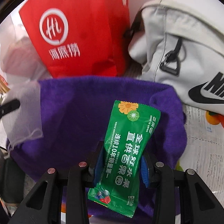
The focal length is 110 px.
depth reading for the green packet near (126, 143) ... 0.096 metres.
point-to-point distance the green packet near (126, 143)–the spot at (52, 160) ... 0.146 metres.
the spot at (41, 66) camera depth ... 0.258 metres.
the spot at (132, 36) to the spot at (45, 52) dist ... 0.207 metres.
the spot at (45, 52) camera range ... 0.195 metres.
